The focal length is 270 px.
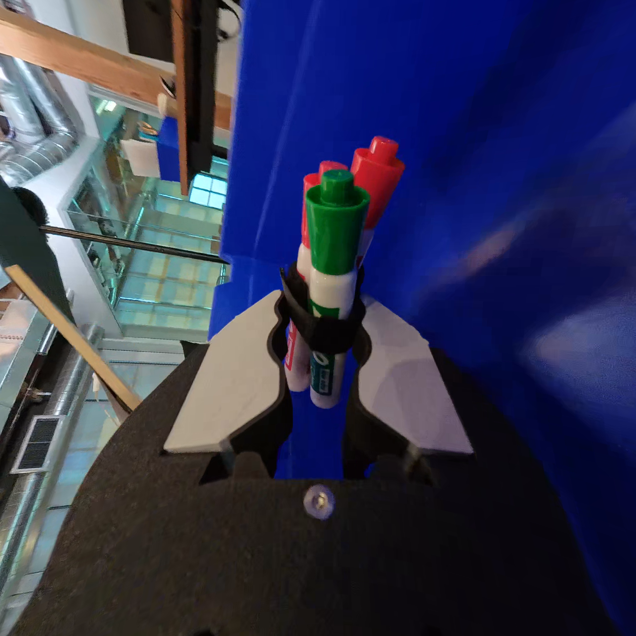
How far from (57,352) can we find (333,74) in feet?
19.395

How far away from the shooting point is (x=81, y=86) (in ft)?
9.320

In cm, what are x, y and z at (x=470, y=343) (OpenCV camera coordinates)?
(6.4, 1.1, 11.1)

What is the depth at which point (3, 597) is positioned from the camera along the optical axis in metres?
3.040

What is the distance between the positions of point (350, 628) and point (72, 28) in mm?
4396

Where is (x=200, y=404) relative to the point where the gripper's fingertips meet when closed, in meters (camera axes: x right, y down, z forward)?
(-0.032, 0.034, -0.072)

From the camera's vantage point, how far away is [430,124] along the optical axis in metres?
0.131

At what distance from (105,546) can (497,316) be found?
0.414ft

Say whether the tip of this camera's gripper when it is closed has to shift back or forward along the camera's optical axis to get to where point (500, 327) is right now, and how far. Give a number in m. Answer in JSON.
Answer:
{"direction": "back", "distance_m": 0.042}

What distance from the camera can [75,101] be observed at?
295.7 cm

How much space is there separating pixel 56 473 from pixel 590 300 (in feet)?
19.961

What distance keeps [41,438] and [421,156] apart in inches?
208.94

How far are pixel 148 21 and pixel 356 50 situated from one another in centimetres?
154.7

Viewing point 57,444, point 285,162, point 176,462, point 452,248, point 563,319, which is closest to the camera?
point 176,462

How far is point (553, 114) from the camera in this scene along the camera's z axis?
9.1 centimetres

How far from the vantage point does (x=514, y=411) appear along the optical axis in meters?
0.092

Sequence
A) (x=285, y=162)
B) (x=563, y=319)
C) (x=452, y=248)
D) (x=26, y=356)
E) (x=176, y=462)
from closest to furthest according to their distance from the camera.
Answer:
(x=176, y=462)
(x=563, y=319)
(x=452, y=248)
(x=285, y=162)
(x=26, y=356)

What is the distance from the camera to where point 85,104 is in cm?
298.9

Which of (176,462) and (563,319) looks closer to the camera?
(176,462)

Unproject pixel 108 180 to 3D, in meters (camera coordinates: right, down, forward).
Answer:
(-2.986, -1.959, 3.797)

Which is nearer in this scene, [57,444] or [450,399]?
[450,399]

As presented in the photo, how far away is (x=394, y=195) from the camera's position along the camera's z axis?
6.85 inches

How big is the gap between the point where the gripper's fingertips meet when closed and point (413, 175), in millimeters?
91

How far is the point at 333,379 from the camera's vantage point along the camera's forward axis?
130mm

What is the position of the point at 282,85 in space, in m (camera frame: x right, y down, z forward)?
(-0.016, -0.102, 0.117)

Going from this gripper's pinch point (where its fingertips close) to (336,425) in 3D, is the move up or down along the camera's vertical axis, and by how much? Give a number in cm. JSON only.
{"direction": "down", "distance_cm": 7.7}

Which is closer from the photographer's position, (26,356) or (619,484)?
(619,484)
